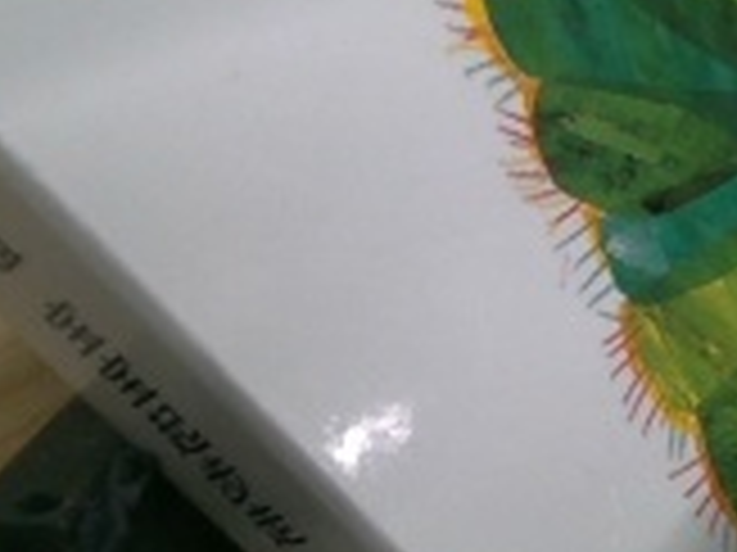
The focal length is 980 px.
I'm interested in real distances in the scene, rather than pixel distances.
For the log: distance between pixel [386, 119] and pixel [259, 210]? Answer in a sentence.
The real-world distance between pixel [386, 119] and pixel [259, 210] is approximately 1.2 cm.
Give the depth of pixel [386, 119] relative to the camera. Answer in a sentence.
The camera depth at pixel [386, 119] is 6.9 cm.
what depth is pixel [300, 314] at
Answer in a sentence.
In camera coordinates, pixel [300, 314] has a depth of 6.2 cm.
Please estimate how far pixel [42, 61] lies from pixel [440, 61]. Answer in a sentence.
Pixel [440, 61] lies at a distance from pixel [42, 61] of about 2.8 cm.
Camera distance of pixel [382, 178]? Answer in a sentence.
The depth of pixel [382, 178] is 6.7 cm.
